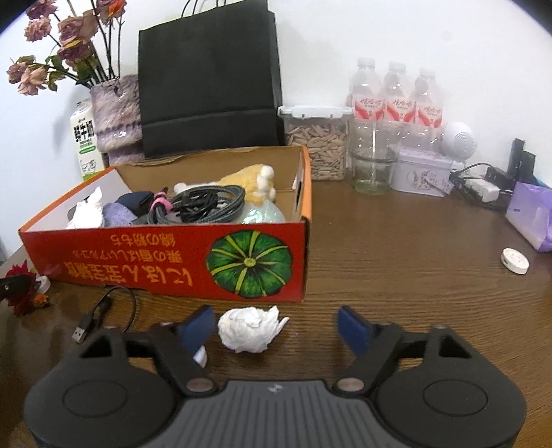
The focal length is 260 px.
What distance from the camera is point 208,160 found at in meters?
0.35

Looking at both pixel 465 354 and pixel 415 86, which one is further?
pixel 415 86

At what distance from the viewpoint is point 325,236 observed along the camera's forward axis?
26.9cm

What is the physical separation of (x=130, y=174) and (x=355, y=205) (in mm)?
362

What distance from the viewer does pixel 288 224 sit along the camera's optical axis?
15.0 centimetres

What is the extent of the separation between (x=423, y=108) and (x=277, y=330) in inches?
17.88

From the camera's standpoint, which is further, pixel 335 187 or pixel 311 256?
pixel 335 187

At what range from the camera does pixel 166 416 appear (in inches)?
1.65

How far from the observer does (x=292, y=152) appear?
1.110 feet

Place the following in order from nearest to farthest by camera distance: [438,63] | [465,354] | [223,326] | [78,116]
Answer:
[465,354]
[223,326]
[438,63]
[78,116]

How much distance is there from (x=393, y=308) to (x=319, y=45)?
1.529 feet

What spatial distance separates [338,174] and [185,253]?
1.034 feet

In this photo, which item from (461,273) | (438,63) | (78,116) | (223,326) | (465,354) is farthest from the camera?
(78,116)

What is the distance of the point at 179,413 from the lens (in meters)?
0.04

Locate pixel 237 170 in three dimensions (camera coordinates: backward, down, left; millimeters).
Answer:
(-358, -115, 57)

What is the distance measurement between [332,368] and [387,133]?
1.235 feet

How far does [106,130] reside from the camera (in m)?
0.37

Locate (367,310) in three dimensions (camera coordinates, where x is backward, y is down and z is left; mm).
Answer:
(-180, 46, -67)

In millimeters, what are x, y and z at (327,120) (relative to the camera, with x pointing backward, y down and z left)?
(-355, -197, -79)

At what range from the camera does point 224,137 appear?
38.8 centimetres

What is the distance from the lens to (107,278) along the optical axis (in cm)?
19.7

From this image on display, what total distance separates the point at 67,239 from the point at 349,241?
275 millimetres
